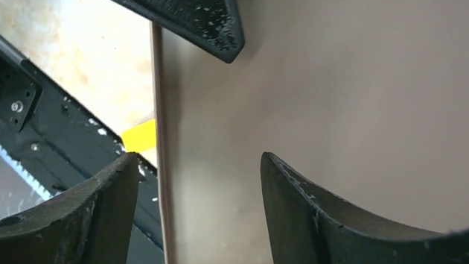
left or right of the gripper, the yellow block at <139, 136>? left
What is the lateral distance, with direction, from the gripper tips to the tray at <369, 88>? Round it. right by 3 inches
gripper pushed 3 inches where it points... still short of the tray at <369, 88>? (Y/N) N
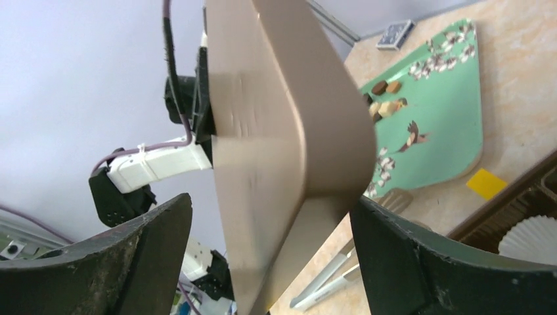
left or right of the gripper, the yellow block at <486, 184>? right
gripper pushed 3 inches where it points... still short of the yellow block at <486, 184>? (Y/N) Y
